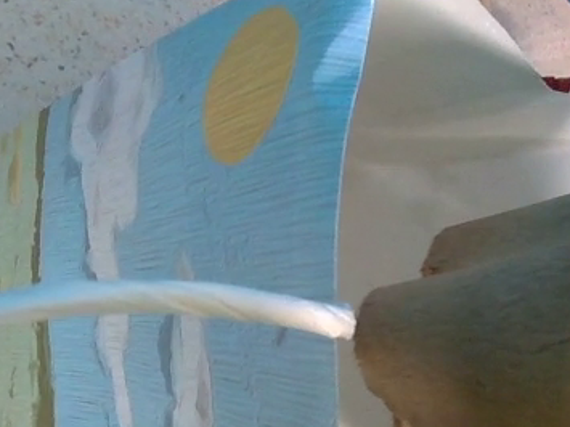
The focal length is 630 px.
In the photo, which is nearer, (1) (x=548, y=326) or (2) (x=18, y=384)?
(1) (x=548, y=326)

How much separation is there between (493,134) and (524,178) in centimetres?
1.9

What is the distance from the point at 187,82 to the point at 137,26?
0.848 ft

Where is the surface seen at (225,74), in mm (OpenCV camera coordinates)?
(-12, -28, 130)

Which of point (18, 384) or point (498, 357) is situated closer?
point (498, 357)

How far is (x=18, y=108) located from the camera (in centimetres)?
32.9

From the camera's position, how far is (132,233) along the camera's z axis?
14.8 cm

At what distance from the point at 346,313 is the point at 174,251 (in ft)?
0.162

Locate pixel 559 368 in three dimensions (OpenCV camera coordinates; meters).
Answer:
(0.042, 0.024, 0.092)

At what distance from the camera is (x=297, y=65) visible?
0.114 meters

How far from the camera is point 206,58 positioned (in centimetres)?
13.7

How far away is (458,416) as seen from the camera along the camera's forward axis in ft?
0.341

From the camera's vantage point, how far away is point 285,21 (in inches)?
4.73

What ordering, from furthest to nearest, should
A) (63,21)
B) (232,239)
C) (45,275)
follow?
(63,21), (45,275), (232,239)

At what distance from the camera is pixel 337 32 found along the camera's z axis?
109 mm

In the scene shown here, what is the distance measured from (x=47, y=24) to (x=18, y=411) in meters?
0.219

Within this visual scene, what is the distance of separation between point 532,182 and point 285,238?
0.399 ft

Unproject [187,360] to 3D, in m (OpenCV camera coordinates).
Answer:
(-0.020, 0.030, 0.128)

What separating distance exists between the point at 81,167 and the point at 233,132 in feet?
0.223

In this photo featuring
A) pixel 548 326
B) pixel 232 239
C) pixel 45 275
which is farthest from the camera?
pixel 45 275

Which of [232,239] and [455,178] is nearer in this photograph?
[232,239]

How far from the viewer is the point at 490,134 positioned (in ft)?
0.634

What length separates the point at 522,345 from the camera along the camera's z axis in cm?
9.7
